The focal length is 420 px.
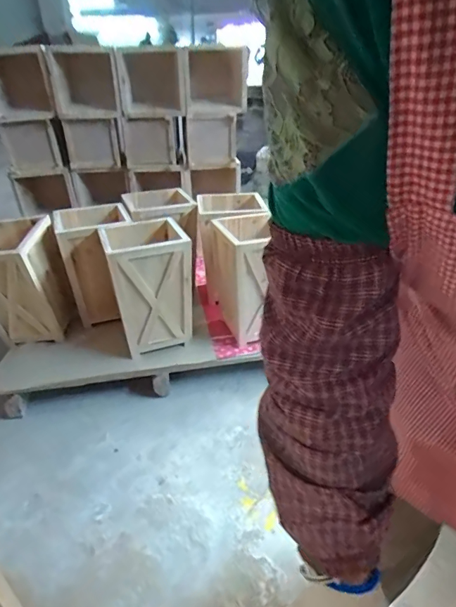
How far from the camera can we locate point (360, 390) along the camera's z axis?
0.289m

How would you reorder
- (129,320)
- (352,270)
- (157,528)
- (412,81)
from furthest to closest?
(129,320) > (157,528) > (352,270) > (412,81)

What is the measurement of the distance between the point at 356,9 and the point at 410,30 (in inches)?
0.96

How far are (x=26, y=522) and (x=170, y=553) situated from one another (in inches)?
14.92

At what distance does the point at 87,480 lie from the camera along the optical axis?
1.112m

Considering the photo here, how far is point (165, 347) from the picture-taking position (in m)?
1.356

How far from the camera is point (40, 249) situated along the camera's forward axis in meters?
1.271

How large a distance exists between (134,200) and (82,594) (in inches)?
51.03

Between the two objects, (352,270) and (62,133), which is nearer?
(352,270)

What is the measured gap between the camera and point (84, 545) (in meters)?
0.942

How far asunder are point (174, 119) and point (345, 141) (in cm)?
169.1

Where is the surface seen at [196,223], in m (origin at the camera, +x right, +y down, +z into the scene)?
(-0.116, -0.295, 1.539)

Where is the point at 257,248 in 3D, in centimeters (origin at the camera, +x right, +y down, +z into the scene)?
(8.5, -16.1, 121.2)

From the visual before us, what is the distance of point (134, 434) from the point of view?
4.059 ft

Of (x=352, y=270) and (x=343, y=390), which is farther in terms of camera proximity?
(x=343, y=390)

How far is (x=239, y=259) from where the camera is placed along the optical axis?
1.179m

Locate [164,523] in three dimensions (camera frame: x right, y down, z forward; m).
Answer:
(-0.151, 0.523, 0.987)

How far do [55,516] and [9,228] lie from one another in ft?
2.847

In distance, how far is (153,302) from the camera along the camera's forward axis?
49.37 inches

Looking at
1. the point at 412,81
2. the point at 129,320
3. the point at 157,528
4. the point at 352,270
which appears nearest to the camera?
the point at 412,81

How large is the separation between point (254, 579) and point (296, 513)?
0.691 m

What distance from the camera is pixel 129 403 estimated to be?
1.350m

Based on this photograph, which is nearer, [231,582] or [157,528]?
[231,582]
